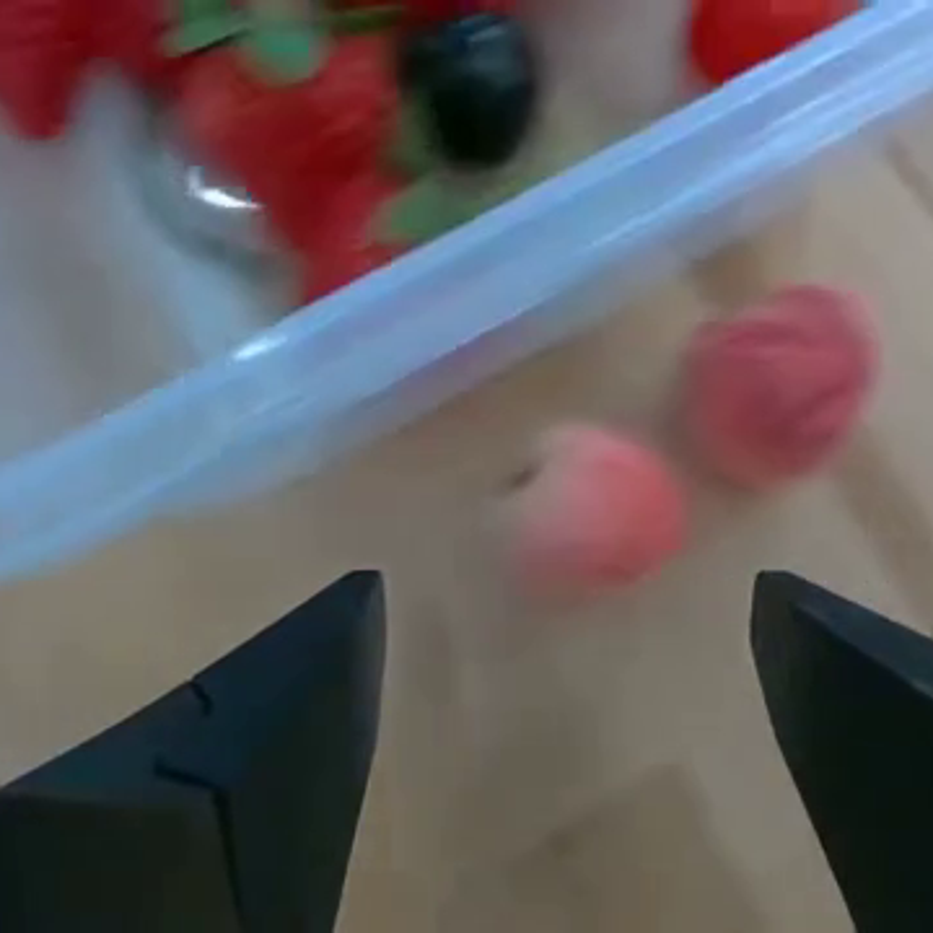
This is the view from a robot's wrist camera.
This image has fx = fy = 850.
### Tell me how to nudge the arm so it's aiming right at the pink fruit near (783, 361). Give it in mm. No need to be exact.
right: 28mm and up: 27mm

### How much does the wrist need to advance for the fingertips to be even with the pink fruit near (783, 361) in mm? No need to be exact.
22mm

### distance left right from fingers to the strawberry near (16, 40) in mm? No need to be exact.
left: 91mm

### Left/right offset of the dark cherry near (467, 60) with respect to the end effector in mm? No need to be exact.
left: 17mm

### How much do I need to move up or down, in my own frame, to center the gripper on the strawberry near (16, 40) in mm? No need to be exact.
up: 73mm

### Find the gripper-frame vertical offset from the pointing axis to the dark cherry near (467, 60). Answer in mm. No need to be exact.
up: 68mm

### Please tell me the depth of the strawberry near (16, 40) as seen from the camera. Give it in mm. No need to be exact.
137mm

